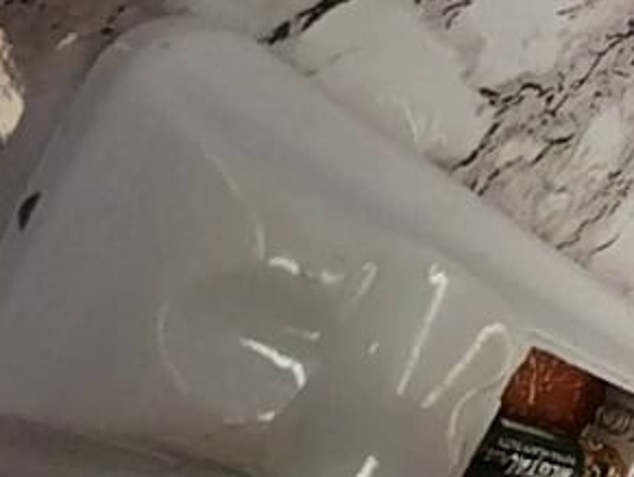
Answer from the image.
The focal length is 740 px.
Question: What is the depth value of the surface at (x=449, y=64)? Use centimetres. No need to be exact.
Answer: 10

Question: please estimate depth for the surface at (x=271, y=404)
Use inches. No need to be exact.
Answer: 3

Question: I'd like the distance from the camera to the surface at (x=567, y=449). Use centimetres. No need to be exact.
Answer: 10

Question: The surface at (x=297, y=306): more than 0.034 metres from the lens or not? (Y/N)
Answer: Y.

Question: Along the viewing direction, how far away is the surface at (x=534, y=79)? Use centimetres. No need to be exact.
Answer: 11

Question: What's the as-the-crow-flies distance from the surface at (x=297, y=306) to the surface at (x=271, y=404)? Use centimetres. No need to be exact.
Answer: 1

